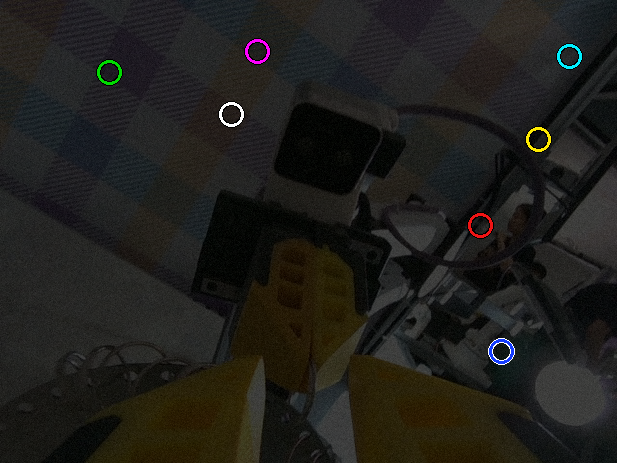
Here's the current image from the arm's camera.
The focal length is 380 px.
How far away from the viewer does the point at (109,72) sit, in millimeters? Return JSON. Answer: {"value_mm": 674}
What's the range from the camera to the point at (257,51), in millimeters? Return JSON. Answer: {"value_mm": 669}
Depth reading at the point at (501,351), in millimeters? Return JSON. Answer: {"value_mm": 1250}
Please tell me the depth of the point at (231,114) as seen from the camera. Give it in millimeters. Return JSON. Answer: {"value_mm": 701}
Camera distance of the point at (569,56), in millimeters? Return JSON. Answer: {"value_mm": 686}
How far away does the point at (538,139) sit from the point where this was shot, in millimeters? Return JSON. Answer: {"value_mm": 700}
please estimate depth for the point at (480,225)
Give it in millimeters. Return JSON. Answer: {"value_mm": 740}
